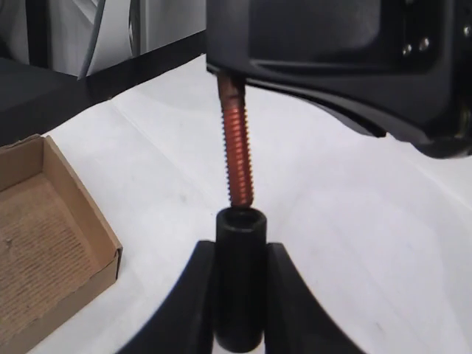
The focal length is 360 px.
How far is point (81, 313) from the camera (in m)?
0.278
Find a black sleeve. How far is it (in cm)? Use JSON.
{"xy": [239, 280], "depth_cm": 10.2}
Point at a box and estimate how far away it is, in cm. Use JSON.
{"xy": [44, 243], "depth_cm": 30.1}
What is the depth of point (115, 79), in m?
0.464
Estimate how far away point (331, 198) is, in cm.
40.9
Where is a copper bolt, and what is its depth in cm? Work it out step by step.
Position in the image: (236, 147)
Opposite edges: (230, 77), (243, 205)
Span in the image = √((243 − 230)² + (205 − 77)²) = 129 px
Real span ≈ 3.8 cm
Depth = focal length × real span / span in the image = 360 × 3.8 / 129 = 10.6 cm
